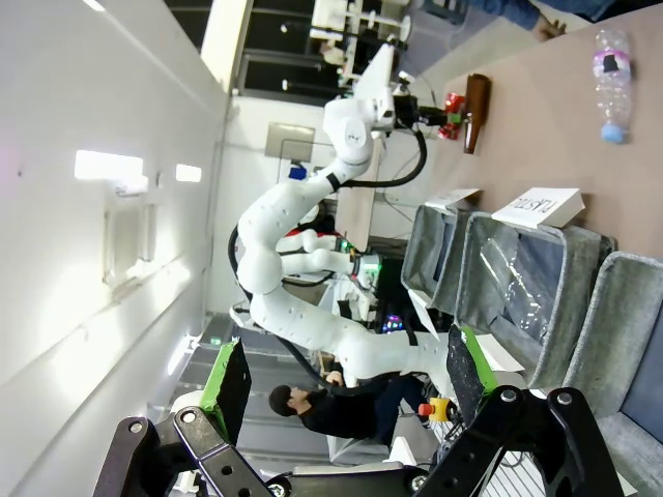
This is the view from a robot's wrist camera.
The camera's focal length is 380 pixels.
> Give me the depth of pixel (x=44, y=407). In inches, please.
61.7
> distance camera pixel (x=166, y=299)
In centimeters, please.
358.4
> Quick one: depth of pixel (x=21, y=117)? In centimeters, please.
124.4
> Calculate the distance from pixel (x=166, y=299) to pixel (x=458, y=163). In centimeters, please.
338.6
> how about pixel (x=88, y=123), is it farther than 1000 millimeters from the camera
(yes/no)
yes
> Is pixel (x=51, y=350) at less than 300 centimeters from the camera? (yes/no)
yes
